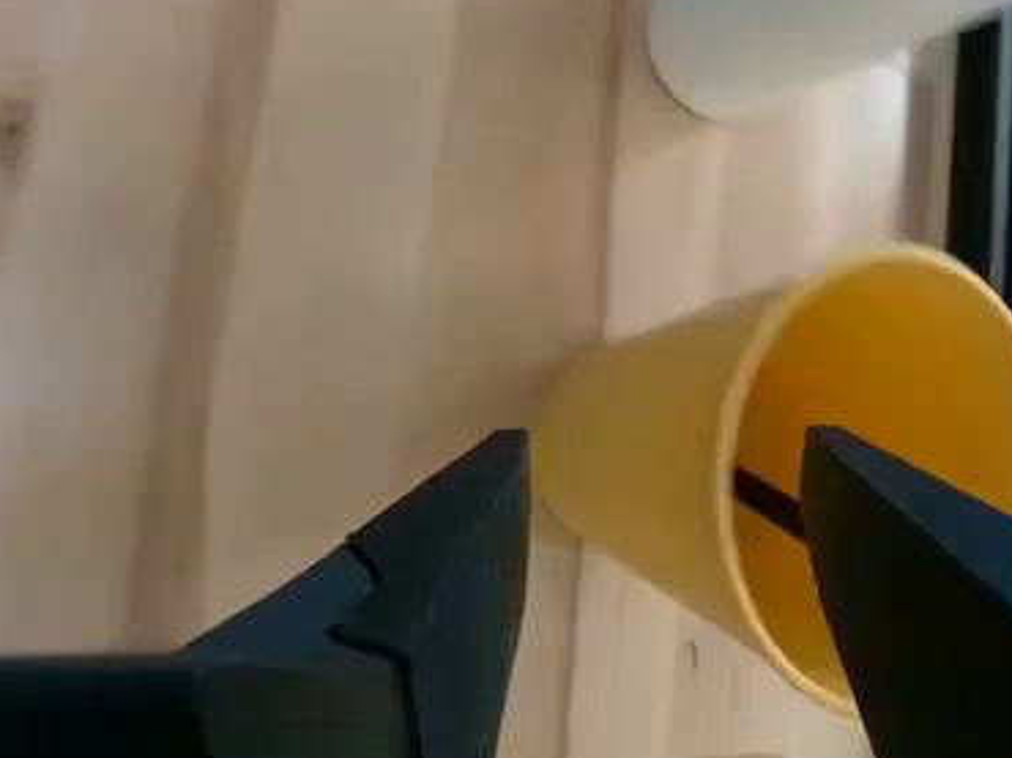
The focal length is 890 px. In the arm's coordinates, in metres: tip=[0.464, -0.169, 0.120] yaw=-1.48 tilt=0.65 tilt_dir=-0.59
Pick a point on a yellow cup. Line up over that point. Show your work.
Yellow cup: pixel (657, 444)
Spot straight below the gripper: (424, 455)
Error right in the picture ≈ 0.023 m
Error up in the picture ≈ 0.003 m
Picture right, in the arm's axes = (cos(yaw), sin(yaw)) = (cos(-1.48), sin(-1.48)) = (0.091, -0.996)
Picture up, in the arm's axes = (-sin(yaw), cos(yaw)) = (0.996, 0.091)
Move = error right * picture right + error up * picture up = 0.023 * (0.091, -0.996) + 0.003 * (0.996, 0.091) = (0.005, -0.023) m
New position = tip + move = (0.464, -0.169) + (0.005, -0.023) = (0.469, -0.192) m
Distance to move = sqrt(0.005^2 + (-0.023)^2) = 0.024 m
Lined up before moving (within 0.02 m)? 0.024 >= 0.02, so no
